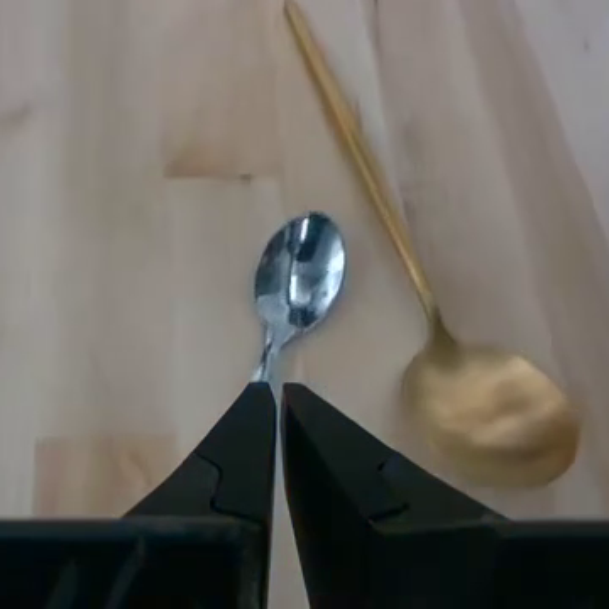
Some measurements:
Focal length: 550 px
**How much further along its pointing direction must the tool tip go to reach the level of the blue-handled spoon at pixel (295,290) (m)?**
0.076

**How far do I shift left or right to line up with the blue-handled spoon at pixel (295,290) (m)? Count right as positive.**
0.012

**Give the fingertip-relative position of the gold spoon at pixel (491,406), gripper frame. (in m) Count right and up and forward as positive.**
(0.069, -0.028, 0.048)

